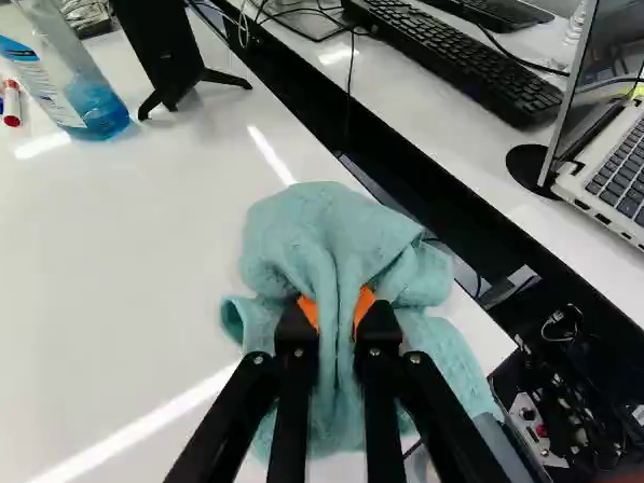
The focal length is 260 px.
Quick one: depth of pixel column 518, row 395?

Pixel column 518, row 395 sits about 711 mm away.

I want to know how far pixel column 257, row 85 is from the camera.

Around 397 mm.

Is pixel column 369, row 297 less than 70 mm away from where the picture was taken? Answer yes or no.

No.

Estimate the real-world distance between pixel column 283, row 231 and pixel column 369, row 297.

Close to 69 mm.

Tell me how far into the scene pixel column 283, row 231 sits, measured from the camera.

Somewhere near 169 mm.

Tell me how far it is between pixel column 144, row 340 and pixel column 518, row 395.

Around 958 mm, point to point.

